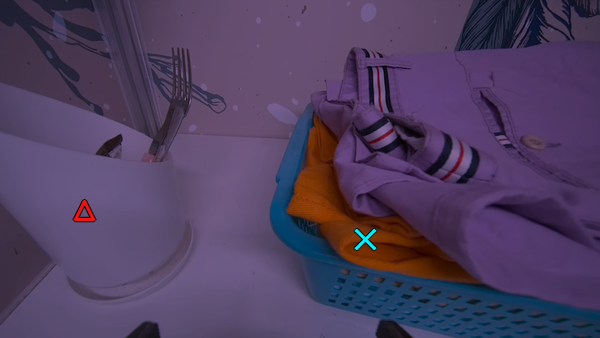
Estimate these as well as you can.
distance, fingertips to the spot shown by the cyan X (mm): 57
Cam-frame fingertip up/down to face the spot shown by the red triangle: up
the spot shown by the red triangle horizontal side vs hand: left
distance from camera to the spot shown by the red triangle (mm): 151
